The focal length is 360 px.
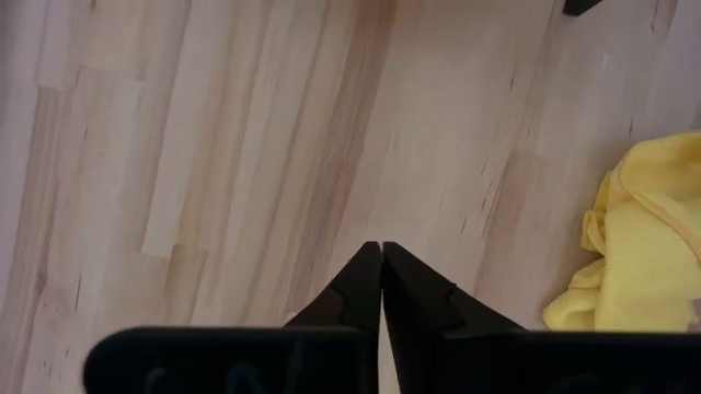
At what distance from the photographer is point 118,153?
0.26 m

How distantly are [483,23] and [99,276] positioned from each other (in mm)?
346

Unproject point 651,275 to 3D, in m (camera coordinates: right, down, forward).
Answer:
(0.199, 0.050, 0.235)

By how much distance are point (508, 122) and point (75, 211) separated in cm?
33.3

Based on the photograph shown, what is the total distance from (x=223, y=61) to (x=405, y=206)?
6.75 inches

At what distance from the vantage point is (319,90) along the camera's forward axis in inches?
10.31

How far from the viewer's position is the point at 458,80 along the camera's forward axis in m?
0.27

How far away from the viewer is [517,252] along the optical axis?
0.913ft

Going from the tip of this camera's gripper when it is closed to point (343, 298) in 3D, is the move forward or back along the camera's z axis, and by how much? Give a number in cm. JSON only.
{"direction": "back", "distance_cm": 4.0}

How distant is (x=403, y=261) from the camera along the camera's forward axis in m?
0.09

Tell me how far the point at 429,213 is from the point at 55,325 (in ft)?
0.97

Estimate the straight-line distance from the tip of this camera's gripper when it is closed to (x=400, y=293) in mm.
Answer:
31

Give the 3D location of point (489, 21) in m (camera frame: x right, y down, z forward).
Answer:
(0.102, -0.134, 0.263)

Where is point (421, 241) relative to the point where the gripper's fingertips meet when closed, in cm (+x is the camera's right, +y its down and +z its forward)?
(4.3, 1.2, 16.5)

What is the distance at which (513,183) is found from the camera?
0.27 metres

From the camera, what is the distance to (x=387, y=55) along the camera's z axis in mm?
262

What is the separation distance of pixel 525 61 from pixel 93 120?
32.3 centimetres

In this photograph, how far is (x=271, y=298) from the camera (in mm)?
272

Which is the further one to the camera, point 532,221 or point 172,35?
point 532,221

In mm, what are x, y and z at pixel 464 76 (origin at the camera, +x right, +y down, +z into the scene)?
(84, -94, 266)

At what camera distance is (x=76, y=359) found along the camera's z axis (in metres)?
0.27

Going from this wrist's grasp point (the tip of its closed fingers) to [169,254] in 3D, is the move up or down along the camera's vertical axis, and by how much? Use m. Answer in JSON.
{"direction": "down", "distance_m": 0.022}

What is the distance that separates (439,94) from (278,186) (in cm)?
13.9
